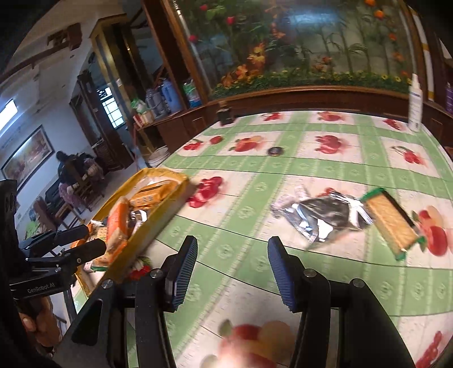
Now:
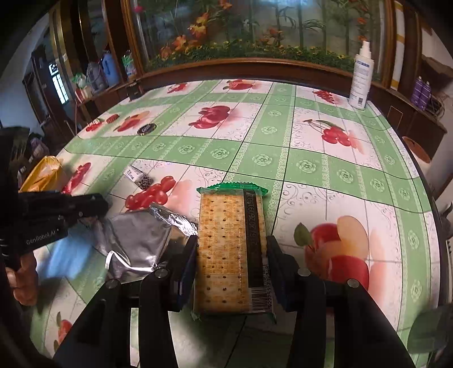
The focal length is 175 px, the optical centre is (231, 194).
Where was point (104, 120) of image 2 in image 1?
[203, 141]
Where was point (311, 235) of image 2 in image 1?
[418, 216]
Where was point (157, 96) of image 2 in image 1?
[255, 123]
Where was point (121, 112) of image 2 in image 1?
[223, 135]
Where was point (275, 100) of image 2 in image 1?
[364, 131]
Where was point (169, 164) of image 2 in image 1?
[322, 179]
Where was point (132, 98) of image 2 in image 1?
[223, 123]
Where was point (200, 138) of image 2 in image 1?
[333, 161]
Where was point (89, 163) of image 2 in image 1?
[219, 177]
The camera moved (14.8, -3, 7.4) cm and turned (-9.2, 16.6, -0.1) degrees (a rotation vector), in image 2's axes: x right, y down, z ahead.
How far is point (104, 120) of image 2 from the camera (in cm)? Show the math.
In image 1: (203, 141)
Lens distortion: too large to triangulate
Depth ~ 39.1 cm
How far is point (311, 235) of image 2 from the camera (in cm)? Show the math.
In image 1: (418, 216)
Lens distortion: too large to triangulate
Depth ~ 13.2 cm
